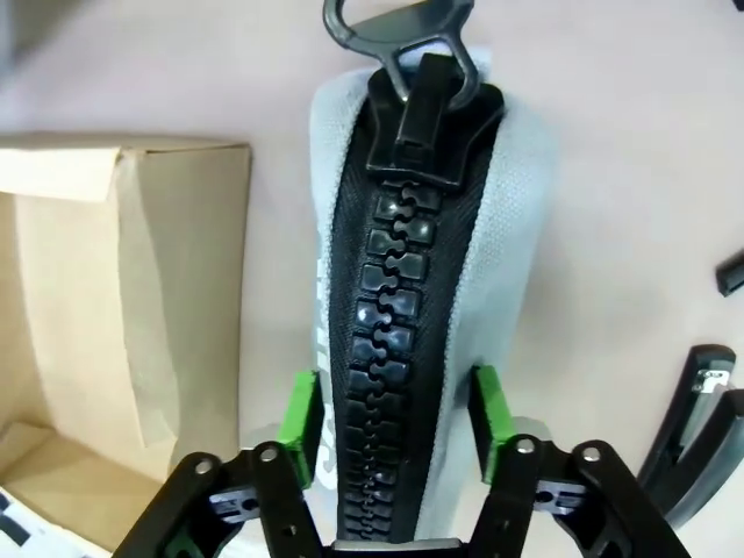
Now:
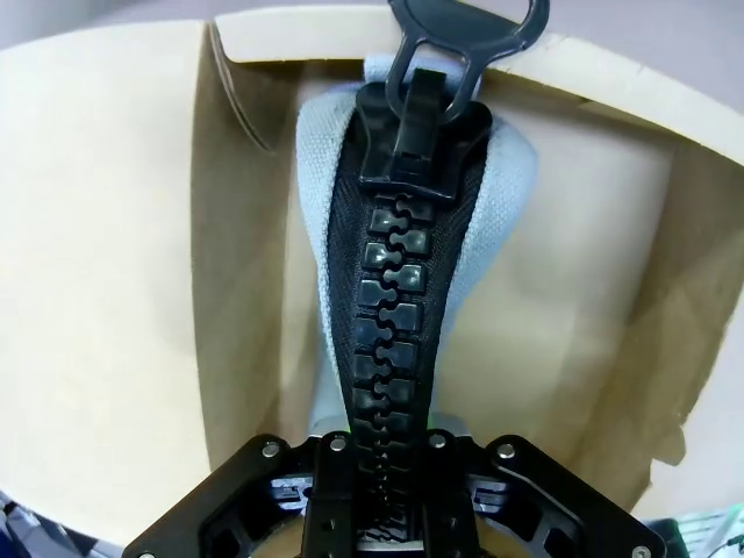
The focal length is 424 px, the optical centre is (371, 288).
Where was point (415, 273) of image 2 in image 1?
moved
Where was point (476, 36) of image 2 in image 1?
moved
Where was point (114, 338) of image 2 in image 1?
out of view
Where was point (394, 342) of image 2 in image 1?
moved
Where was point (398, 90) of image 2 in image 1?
moved
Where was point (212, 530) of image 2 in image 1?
on the gripper
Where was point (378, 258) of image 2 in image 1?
moved
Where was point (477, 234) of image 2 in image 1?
moved
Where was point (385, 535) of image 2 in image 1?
on the gripper
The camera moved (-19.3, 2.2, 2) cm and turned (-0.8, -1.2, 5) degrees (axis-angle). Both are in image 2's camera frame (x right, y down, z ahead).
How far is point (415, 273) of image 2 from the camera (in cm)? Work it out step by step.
Same point in image 1: it moved, so can't triangulate
Estimated depth ≈ 8.7 cm
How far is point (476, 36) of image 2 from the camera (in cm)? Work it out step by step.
Same point in image 1: it moved, so can't triangulate
Estimated depth ≈ 8.4 cm
